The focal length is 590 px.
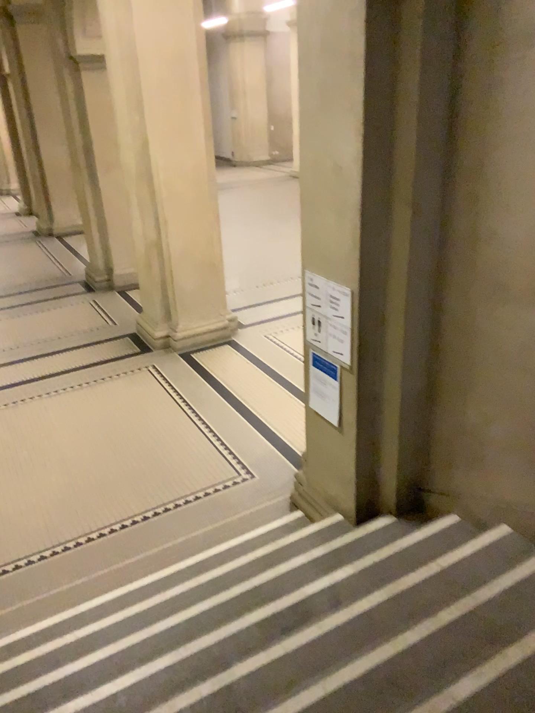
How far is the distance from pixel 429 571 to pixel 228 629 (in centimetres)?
93

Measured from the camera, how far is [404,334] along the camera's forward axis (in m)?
2.94

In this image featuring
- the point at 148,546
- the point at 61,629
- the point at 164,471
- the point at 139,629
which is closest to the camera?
the point at 139,629

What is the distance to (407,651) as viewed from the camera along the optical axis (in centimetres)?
208

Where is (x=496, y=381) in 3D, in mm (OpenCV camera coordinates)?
(1058, 152, 2709)

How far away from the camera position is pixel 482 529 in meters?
2.97

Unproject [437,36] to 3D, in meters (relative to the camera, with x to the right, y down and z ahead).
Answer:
(0.70, -1.28, 2.40)

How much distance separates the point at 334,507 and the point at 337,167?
81.2 inches

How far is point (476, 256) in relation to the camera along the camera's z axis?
8.64 feet

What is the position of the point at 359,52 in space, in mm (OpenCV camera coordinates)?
(399, -1266, 2516)

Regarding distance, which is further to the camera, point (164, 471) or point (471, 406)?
point (164, 471)

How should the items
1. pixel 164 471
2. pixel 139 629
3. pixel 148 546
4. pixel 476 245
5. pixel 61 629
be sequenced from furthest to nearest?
pixel 164 471
pixel 148 546
pixel 61 629
pixel 139 629
pixel 476 245

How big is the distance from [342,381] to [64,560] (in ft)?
7.34

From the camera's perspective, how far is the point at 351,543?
3.28 meters

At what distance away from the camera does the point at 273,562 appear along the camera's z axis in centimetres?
326

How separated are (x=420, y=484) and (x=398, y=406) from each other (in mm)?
553

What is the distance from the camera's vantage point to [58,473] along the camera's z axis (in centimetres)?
472

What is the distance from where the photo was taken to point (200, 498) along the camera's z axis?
14.4 ft

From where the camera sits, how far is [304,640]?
2309 mm

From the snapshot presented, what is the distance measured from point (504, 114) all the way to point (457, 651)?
6.66 feet

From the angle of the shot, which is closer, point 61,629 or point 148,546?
point 61,629

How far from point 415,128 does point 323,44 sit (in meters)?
0.60
